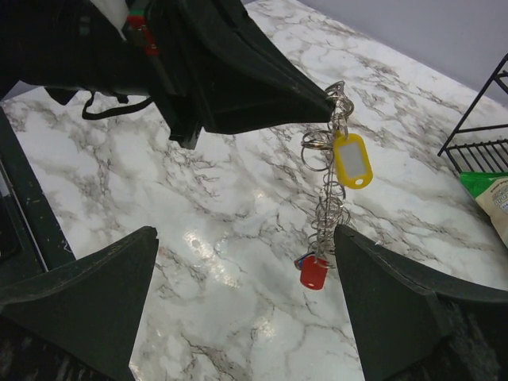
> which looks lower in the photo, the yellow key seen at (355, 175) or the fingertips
the fingertips
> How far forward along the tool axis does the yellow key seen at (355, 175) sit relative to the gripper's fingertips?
~6.3 cm
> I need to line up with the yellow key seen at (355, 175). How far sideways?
right 7.4 cm
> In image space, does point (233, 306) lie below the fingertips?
yes
